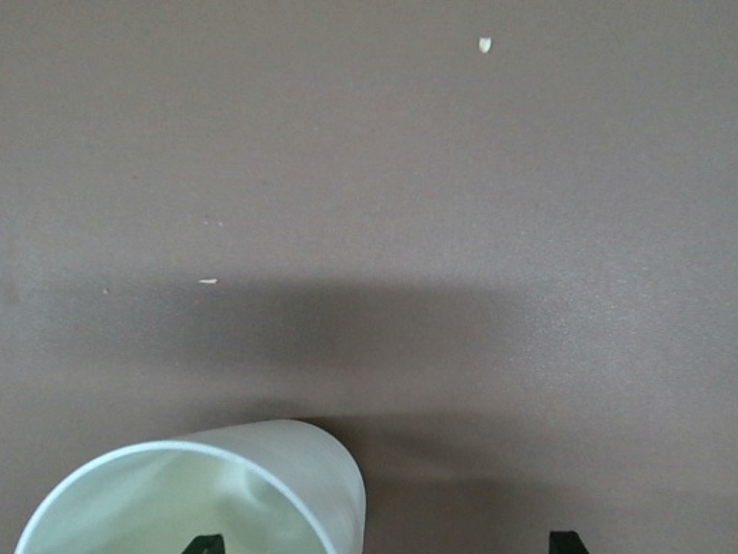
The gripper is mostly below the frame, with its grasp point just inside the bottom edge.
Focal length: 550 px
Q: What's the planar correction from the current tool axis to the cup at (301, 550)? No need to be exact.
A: Left: 33 mm; down: 19 mm.
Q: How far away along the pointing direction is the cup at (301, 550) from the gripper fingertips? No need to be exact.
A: Roughly 31 mm.
